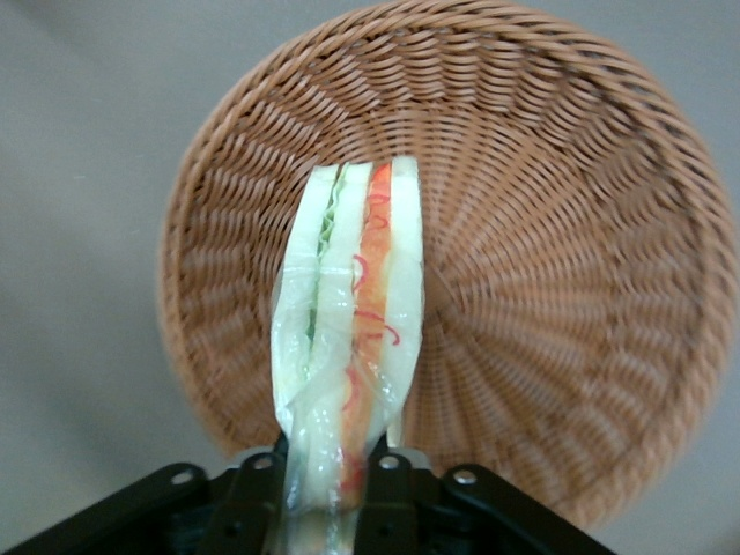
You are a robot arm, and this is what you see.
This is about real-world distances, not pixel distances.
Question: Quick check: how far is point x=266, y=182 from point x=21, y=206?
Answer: ~7.5 inches

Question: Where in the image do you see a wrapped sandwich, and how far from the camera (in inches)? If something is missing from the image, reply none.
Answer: x=353, y=335, 5.7 inches

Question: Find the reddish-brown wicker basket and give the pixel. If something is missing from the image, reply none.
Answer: x=555, y=231

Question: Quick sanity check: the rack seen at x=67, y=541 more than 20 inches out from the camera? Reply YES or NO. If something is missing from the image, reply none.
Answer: none

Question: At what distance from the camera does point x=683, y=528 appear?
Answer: I'd say 11.3 inches.

